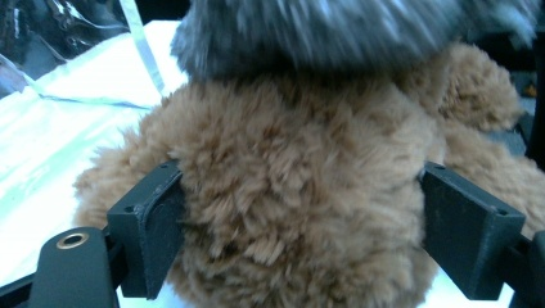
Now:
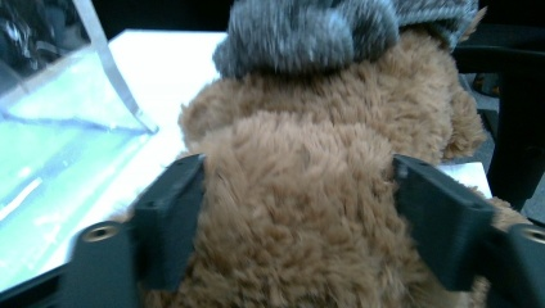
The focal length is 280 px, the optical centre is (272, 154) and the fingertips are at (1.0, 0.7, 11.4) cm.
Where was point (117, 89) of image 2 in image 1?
[147, 65]
